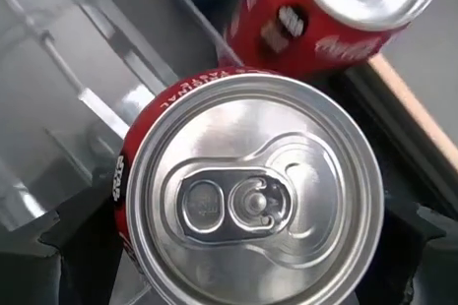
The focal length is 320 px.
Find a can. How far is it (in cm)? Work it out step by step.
Position in the image: (248, 187)
Edges: (113, 185), (381, 187)
Span in pixels = √((381 - 113)² + (187 - 185)²) = 268 px
True span ≈ 6.3 cm
Depth = focal length · true span / span in pixels = 320 · 6.3 / 268 = 7.5 cm
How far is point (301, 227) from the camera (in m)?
0.074
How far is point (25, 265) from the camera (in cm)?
5.1
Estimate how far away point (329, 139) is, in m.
0.077
